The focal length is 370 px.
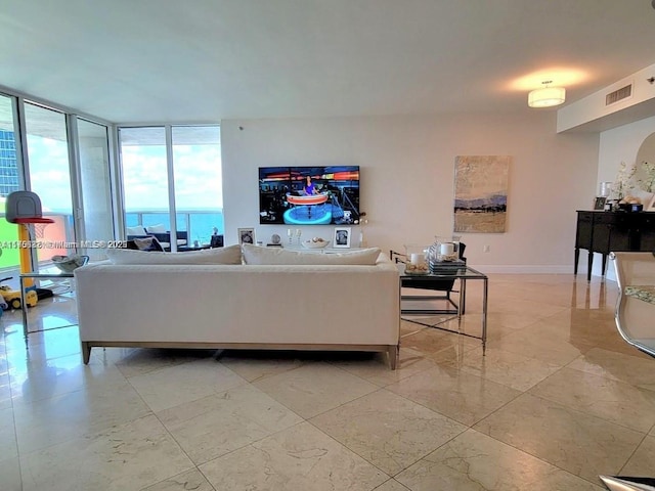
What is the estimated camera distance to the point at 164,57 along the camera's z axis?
3527mm

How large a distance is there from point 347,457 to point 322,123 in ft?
17.2

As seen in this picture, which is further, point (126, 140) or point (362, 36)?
point (126, 140)

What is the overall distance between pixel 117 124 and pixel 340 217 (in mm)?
4220

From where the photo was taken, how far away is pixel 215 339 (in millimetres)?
2584

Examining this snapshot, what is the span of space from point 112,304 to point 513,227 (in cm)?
564

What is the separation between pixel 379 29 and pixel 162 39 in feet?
6.05

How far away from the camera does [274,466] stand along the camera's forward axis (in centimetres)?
157

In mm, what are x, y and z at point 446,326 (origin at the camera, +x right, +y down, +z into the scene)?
(1109, 757, 3404)

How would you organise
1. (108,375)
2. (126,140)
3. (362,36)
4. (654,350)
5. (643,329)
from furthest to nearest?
(126,140) > (362,36) > (108,375) > (643,329) > (654,350)

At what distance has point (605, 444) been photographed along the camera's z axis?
1699mm

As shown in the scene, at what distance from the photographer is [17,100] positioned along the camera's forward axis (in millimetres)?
4578

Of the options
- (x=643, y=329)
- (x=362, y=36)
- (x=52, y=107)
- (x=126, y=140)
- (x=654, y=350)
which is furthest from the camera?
(x=126, y=140)

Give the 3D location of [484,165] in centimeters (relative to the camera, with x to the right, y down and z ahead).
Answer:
(249, -127, 579)

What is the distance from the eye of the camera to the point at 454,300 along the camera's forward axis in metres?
4.45

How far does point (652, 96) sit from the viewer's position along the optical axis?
3768 millimetres

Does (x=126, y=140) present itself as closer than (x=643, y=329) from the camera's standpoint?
No

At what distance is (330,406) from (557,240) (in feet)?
17.8

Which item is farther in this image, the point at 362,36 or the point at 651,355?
the point at 362,36

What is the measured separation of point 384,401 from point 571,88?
4.60m

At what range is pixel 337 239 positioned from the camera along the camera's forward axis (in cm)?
602

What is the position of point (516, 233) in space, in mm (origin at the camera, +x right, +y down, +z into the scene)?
(3046, -190, 5902)

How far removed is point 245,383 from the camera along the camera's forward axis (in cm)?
234
